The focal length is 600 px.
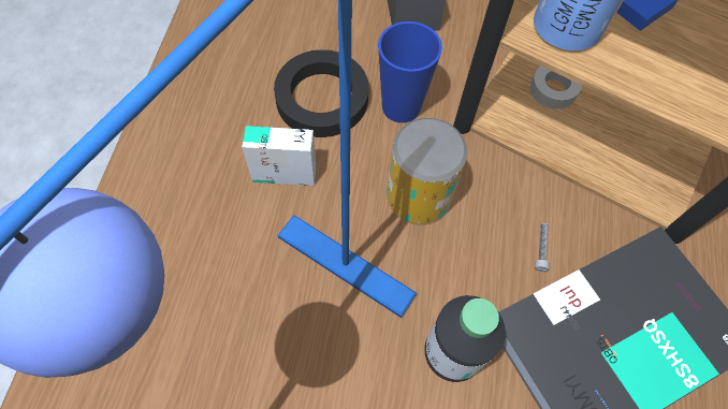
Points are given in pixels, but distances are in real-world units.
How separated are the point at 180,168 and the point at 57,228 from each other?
1.714 ft

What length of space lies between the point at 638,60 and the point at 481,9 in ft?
0.95

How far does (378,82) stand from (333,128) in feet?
0.33

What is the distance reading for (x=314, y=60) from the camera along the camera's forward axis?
742 mm

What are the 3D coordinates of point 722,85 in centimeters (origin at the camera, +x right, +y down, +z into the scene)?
(33.9, -11.3, 56.9)

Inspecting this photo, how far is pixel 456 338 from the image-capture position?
51.1cm

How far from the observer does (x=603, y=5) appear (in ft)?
1.71

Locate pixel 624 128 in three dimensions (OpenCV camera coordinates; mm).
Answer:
(316, -93, 730)

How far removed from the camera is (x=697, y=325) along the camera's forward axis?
60.5 cm

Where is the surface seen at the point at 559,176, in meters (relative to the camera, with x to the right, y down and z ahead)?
(0.230, -0.033, 0.707)

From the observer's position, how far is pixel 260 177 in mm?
681

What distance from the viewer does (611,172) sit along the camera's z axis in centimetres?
70.3

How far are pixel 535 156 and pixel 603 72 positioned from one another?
156 mm

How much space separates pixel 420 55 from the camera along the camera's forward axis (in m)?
0.69

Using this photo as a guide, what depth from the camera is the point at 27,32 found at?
159.8 centimetres

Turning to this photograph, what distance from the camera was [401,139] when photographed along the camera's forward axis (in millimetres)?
595
